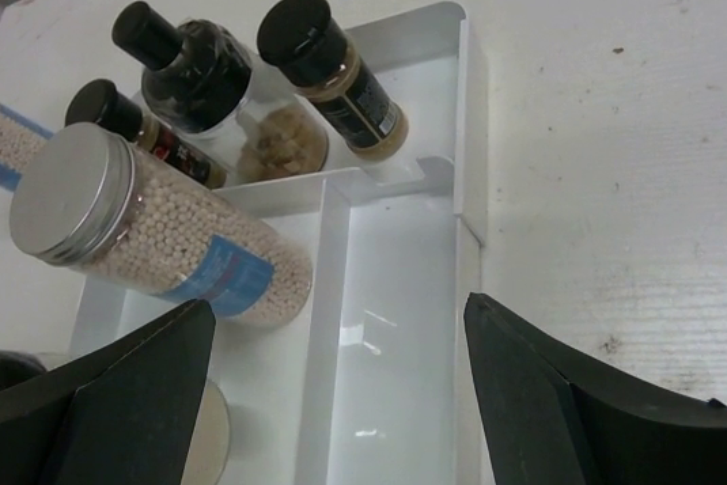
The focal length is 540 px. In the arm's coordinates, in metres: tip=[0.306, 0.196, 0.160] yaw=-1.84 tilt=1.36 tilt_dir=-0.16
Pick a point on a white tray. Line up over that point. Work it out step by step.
White tray: at (355, 465)
Going straight down, the gripper lands at: (458, 379)
Error right in the image ≈ -0.067 m
Error up in the image ≈ -0.031 m
Image right, in the arm's axes = (cos(yaw), sin(yaw)) = (cos(-1.84), sin(-1.84)) = (-0.266, -0.964)
Image up, in the arm's axes = (-sin(yaw), cos(yaw)) = (0.964, -0.266)
Move = error right · image right + error up · image up = -0.067 · (-0.266, -0.964) + (-0.031) · (0.964, -0.266) = (-0.012, 0.073) m
Target = tip + move = (0.306, 0.196) + (-0.012, 0.073) = (0.294, 0.269) m
Length of the move = √((-0.012)² + 0.073²) = 0.074 m
Already lined up (within 0.02 m)? 0.074 ≥ 0.02, so no
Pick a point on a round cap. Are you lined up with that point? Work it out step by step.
Round cap: at (300, 38)
Going straight down, the gripper lands at: (458, 379)
Error right in the image ≈ -0.035 m
Error up in the image ≈ 0.145 m
Image right, in the arm's axes = (cos(yaw), sin(yaw)) = (cos(-1.84), sin(-1.84)) = (-0.266, -0.964)
Image up, in the arm's axes = (-sin(yaw), cos(yaw)) = (0.964, -0.266)
Move = error right · image right + error up · image up = -0.035 · (-0.266, -0.964) + 0.145 · (0.964, -0.266) = (0.149, -0.005) m
Target = tip + move = (0.306, 0.196) + (0.149, -0.005) = (0.455, 0.191) m
Length of the move = √(0.149² + (-0.005)²) = 0.149 m
Lined up (within 0.02 m)? 0.149 ≥ 0.02, so no
